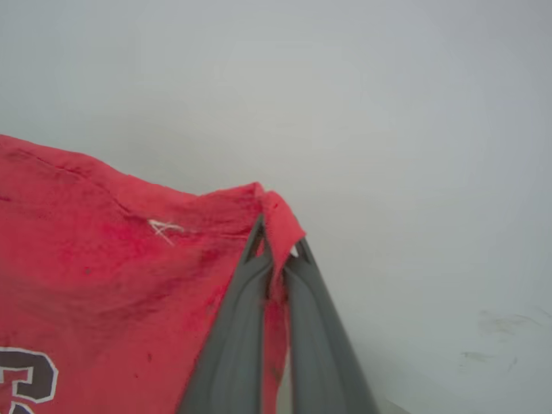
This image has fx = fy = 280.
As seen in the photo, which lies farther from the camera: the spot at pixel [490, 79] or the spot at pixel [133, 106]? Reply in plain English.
When the spot at pixel [490, 79] and the spot at pixel [133, 106] are compared by camera distance, the farther is the spot at pixel [133, 106].
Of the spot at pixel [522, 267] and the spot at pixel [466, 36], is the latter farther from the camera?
no
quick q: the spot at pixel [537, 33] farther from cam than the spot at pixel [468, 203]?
no
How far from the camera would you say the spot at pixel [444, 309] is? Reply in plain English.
The depth of the spot at pixel [444, 309] is 18.6 inches.
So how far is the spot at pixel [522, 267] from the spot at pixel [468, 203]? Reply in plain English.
The vector from the spot at pixel [522, 267] to the spot at pixel [468, 203] has a length of 5.1 inches.
